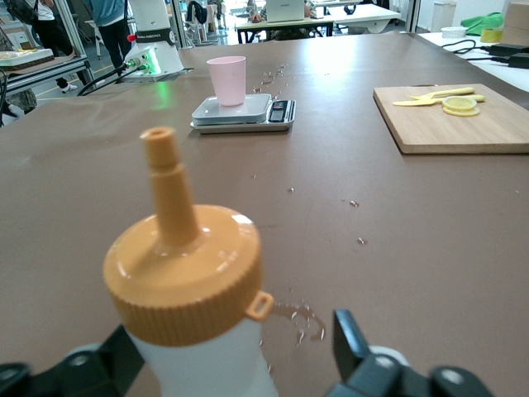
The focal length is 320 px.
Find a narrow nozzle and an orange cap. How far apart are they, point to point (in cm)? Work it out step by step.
Narrow nozzle: pixel (175, 214), depth: about 9.6 cm
Orange cap: pixel (183, 275), depth: about 9.2 cm
Offset in the image plane: about 1.8 cm
Depth offset = 9.6 - 9.2 = 0.4 cm
Straight-line distance = sqrt(offset in the image plane^2 + depth offset^2) = sqrt(1.8^2 + 0.4^2) = 1.8 cm
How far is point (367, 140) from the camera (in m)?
0.547
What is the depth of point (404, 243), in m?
0.328
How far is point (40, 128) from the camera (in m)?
0.740
